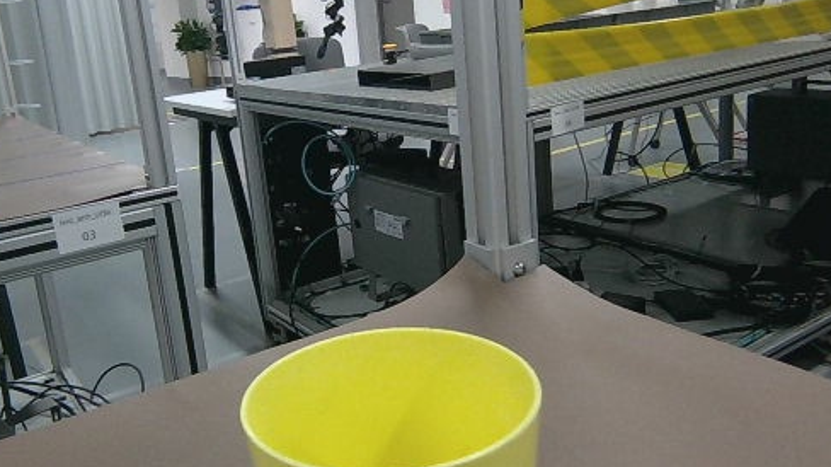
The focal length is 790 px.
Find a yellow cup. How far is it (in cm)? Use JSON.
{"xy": [392, 437], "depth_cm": 24.2}
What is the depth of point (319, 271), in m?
2.613
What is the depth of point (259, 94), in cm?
218.2
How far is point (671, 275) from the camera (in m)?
2.389
